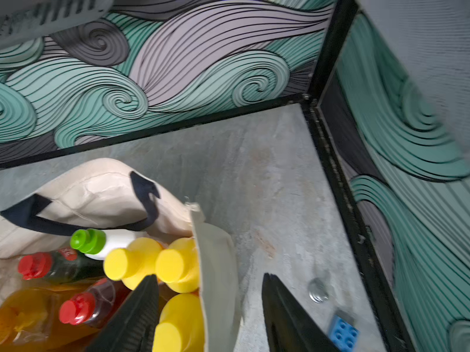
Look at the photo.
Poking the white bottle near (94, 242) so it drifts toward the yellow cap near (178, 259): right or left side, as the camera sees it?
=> Left.
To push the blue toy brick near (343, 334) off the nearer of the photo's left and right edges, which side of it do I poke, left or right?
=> Left.
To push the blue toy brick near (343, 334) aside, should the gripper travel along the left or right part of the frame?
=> Right.
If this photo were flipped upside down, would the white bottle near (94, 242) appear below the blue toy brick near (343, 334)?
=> Yes.
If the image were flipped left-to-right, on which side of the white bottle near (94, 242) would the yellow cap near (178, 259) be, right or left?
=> Left.
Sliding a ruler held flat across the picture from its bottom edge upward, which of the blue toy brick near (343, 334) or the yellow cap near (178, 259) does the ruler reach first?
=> The blue toy brick.
